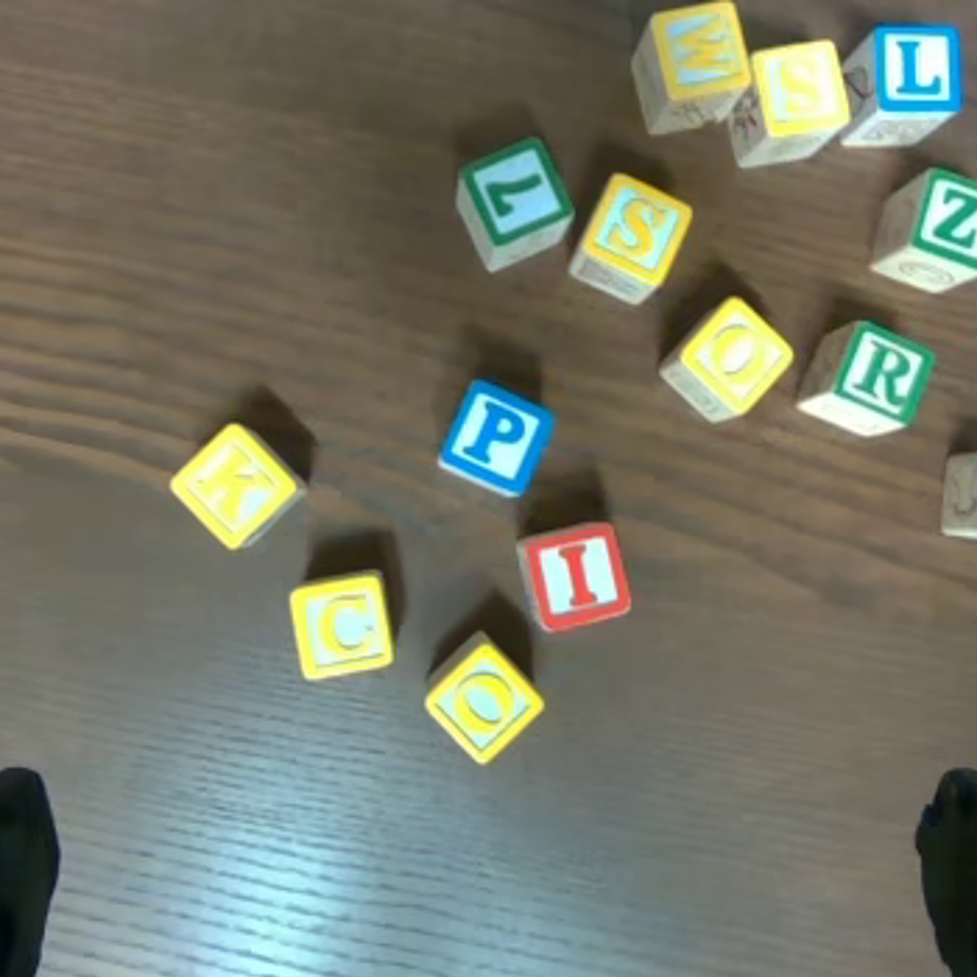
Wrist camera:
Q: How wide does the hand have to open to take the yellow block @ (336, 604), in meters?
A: 0.029 meters
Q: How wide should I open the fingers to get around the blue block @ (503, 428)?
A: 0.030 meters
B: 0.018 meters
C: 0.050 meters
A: A
